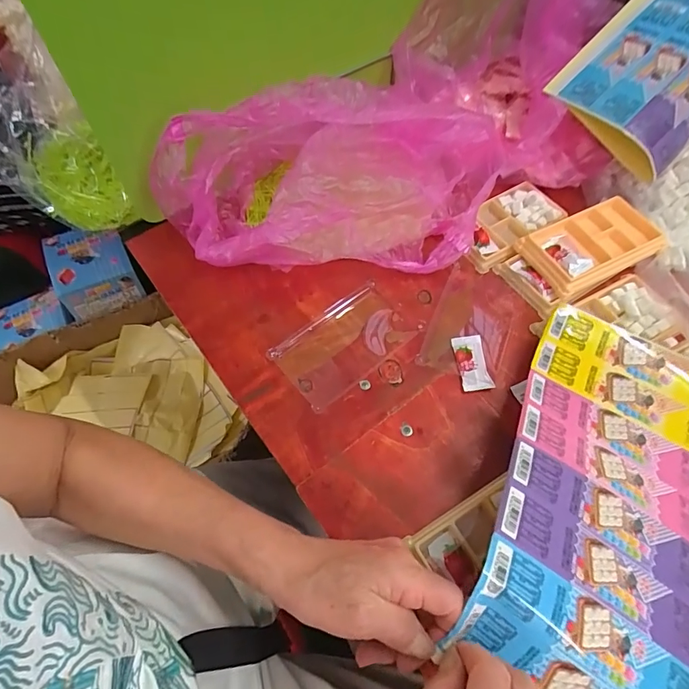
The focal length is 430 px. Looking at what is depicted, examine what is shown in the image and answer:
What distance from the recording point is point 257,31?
0.302 metres

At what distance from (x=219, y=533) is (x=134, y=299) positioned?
0.765 meters

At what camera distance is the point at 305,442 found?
0.384 metres

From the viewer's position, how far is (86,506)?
301 millimetres

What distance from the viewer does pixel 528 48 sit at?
55.2 centimetres

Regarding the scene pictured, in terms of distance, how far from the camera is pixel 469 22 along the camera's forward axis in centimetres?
57.2

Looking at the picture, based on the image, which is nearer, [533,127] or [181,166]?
[181,166]

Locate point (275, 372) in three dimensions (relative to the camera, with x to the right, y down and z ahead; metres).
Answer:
(-0.067, 0.027, 0.416)

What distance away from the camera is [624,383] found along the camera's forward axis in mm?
388

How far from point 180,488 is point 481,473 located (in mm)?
239

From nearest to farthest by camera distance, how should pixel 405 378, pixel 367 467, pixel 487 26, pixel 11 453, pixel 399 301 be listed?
pixel 11 453
pixel 367 467
pixel 405 378
pixel 399 301
pixel 487 26

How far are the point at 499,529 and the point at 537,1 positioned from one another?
23.02 inches

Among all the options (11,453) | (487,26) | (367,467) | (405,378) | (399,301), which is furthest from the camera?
(487,26)

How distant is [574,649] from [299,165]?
0.451m

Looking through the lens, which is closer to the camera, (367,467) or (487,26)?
(367,467)

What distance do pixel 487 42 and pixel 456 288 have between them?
354 millimetres

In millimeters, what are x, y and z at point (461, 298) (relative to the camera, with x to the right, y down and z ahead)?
(126, -50, 466)

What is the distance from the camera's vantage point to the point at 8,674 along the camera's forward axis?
0.175 meters

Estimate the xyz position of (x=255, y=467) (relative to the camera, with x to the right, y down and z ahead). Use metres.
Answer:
(-0.116, 0.160, 0.561)

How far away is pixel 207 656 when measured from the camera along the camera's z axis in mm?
296

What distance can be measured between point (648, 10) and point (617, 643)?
25.70 inches

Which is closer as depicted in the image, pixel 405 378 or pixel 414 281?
pixel 405 378

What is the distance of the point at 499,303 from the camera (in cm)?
46.0
